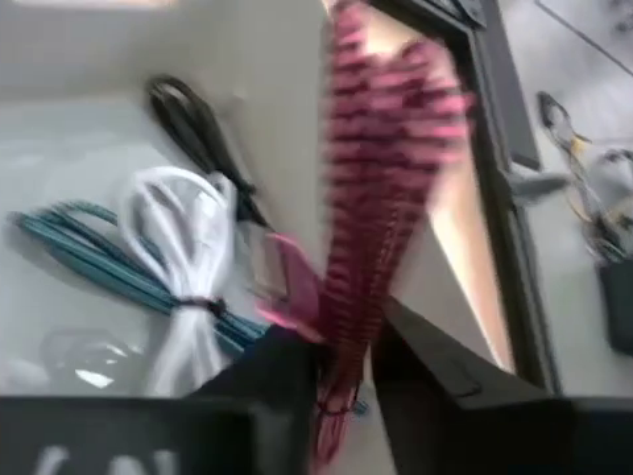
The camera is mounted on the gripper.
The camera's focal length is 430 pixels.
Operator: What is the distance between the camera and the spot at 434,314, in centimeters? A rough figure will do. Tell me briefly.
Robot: The range from the camera to the spot at 434,314 is 16 cm.
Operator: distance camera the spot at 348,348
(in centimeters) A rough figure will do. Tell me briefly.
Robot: The camera sees the spot at 348,348 at a depth of 9 cm.
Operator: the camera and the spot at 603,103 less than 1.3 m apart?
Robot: No
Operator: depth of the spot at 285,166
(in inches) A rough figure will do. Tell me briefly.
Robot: The distance from the camera to the spot at 285,166 is 7 in.
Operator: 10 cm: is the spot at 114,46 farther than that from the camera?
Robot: Yes
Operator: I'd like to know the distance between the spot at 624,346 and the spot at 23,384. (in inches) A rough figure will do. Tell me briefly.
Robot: A string stretched from the spot at 624,346 to the spot at 23,384 would measure 103 in.
